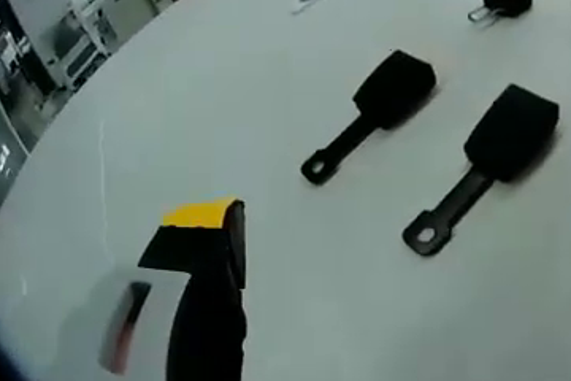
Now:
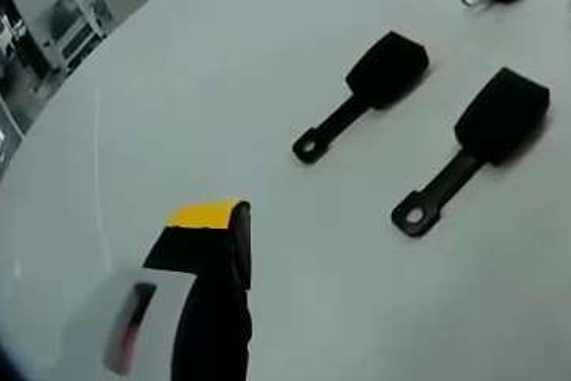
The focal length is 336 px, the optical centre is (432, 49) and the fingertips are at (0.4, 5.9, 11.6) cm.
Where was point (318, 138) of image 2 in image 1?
[326, 159]
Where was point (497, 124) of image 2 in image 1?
[506, 142]
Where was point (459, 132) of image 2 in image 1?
[468, 150]
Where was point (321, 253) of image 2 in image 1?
[331, 274]
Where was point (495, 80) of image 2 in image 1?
[503, 97]
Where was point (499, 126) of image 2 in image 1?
[509, 144]
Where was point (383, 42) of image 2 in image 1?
[389, 60]
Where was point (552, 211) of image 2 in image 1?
[563, 227]
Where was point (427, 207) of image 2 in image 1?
[438, 226]
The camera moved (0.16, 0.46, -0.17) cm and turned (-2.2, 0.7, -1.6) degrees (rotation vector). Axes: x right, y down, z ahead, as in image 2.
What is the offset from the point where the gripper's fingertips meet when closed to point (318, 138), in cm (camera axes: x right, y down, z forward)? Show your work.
Same point in image 1: (326, 159)
Lens distortion: too large to triangulate
Estimated depth ≈ 29.0 cm
Right of the camera ≈ -10.6 cm
Down from the camera ≈ 8.3 cm
Offset = (right, down, depth) − fingertips = (-10.6, 8.3, 29.0) − (0.4, 5.9, 11.6) = (-11.0, 2.4, 17.4) cm
Between the fingers? no
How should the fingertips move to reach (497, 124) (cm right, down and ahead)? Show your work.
Same point in image 1: (506, 142)
Lens distortion: small
Without the rotation = (506, 142) rotated by (2.2, -0.7, 1.6) degrees = (499, 130)
Parallax in y = 130 − 124 = 6 px, too small to triangulate
Estimated depth ≈ 24.9 cm
Right of the camera ≈ 4.9 cm
Down from the camera ≈ 5.7 cm
Offset = (right, down, depth) − fingertips = (4.9, 5.7, 24.9) − (0.4, 5.9, 11.6) = (4.5, -0.2, 13.3) cm
Between the fingers? no
